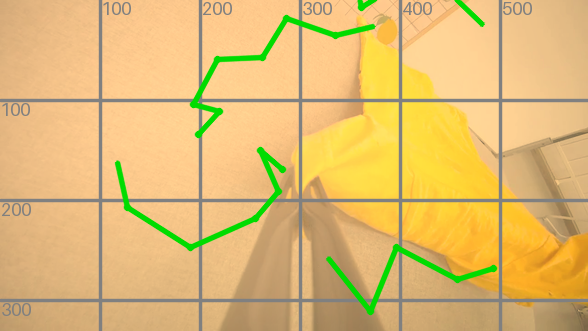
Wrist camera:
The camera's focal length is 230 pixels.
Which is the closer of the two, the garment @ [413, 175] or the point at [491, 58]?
The garment @ [413, 175].

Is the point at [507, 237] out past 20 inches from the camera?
Nope.

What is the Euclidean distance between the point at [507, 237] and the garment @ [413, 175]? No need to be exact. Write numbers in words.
Six inches.

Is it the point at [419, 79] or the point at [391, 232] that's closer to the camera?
The point at [391, 232].

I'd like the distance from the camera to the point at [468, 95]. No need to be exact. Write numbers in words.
Forty-six inches.

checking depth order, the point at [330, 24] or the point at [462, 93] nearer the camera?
The point at [330, 24].

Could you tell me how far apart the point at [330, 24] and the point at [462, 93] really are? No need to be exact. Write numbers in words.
Forty-seven inches.

